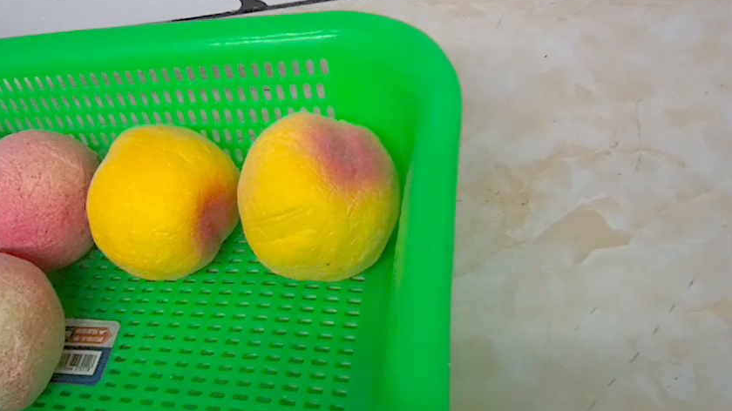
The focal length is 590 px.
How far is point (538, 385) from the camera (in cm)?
26.1
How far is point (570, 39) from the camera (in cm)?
40.0
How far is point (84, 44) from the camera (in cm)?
32.8
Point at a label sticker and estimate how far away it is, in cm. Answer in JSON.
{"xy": [91, 336], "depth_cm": 31.9}
